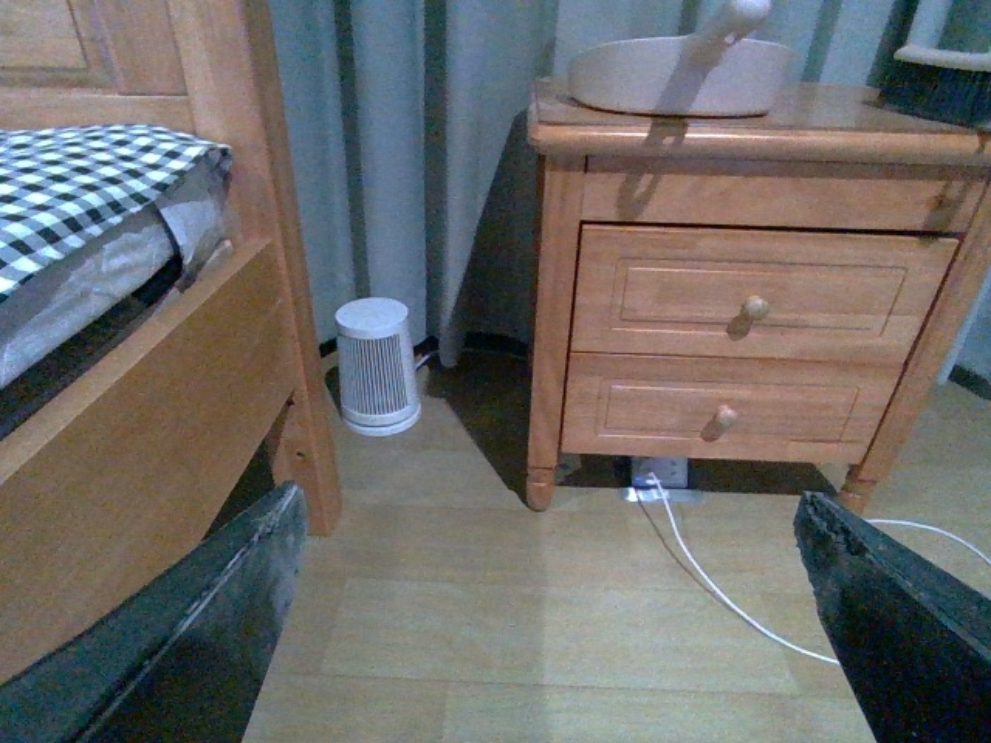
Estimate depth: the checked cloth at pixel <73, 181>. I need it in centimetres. About 38.7 cm
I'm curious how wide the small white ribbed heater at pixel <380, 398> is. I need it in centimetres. About 11.1 cm
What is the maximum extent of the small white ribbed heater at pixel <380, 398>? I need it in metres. About 0.217 m
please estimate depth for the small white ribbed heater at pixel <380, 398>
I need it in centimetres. About 96.2 cm
